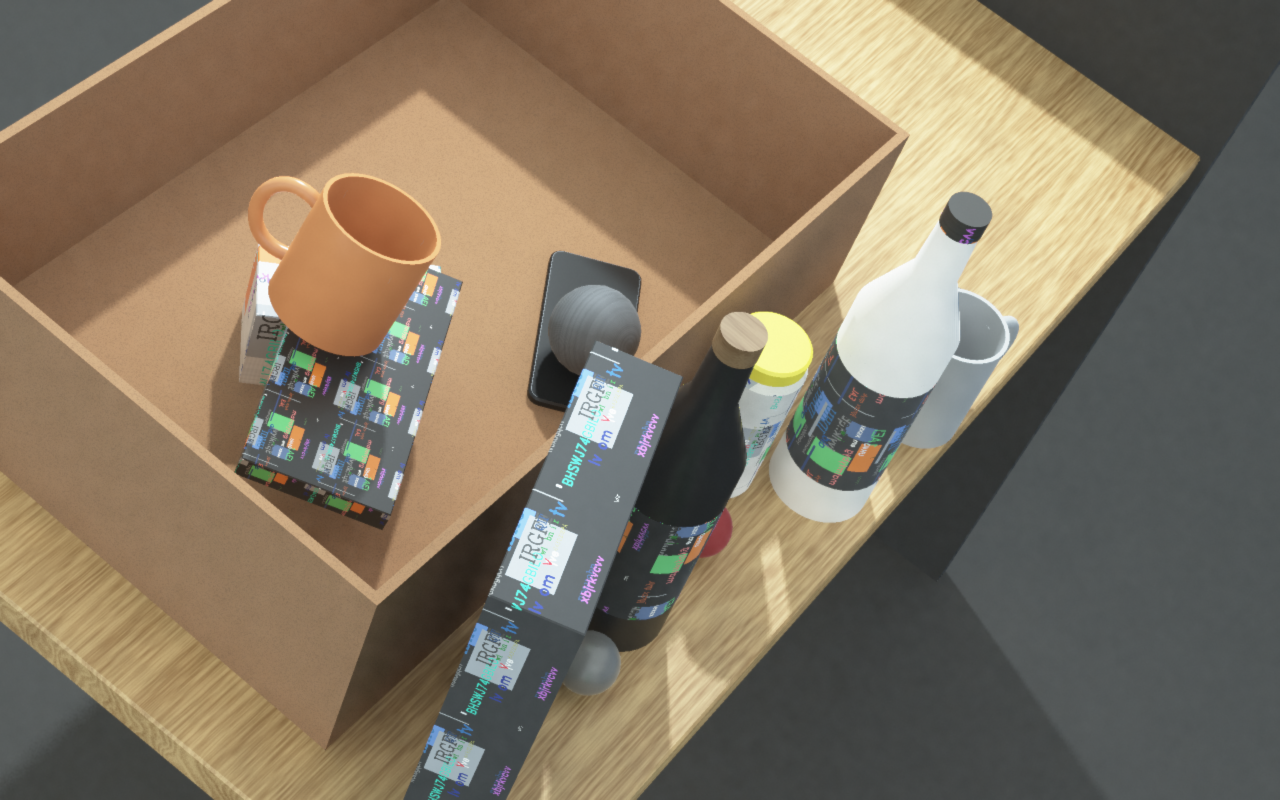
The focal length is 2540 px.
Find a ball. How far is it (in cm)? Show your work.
Pixel: (591, 323)
Edges: (550, 341), (635, 310)
Size in the image = √((635 - 550)² + (341 - 310)²) = 90 px
Physical size ≈ 6.5 cm
Distance = focal length × physical size / size in the image = 2540 × 6.5 / 90 = 183.4 cm
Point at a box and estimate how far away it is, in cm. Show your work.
Pixel: (548, 580)
Edges: (499, 569), (594, 609)
Size in the image = √((594 - 499)² + (609 - 569)²) = 103 px
Physical size ≈ 5.4 cm
Distance = focal length × physical size / size in the image = 2540 × 5.4 / 103 = 133.2 cm
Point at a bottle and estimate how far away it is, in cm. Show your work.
Pixel: (878, 373)
Edges: (840, 328), (937, 381)
Size in the image = √((937 - 840)² + (381 - 328)²) = 111 px
Physical size ≈ 7.5 cm
Distance = focal length × physical size / size in the image = 2540 × 7.5 / 111 = 171.6 cm
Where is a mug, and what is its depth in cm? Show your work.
Pixel: (339, 271)
Edges: (250, 200), (407, 299)
Size in the image = √((407 - 250)² + (299 - 200)²) = 186 px
Physical size ≈ 12.1 cm
Distance = focal length × physical size / size in the image = 2540 × 12.1 / 186 = 165.2 cm
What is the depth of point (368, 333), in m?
1.640
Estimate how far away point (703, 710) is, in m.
1.705
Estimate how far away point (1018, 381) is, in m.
2.463
